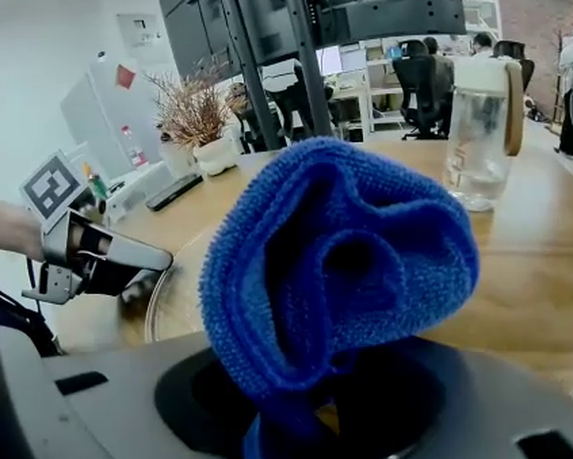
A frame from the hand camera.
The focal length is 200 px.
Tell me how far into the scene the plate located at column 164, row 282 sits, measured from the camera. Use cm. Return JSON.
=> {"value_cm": 23.6}
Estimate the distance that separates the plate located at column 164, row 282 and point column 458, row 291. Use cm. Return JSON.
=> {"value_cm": 28.1}
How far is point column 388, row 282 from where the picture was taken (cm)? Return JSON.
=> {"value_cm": 6.1}
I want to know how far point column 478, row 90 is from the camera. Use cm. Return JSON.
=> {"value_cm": 11.1}
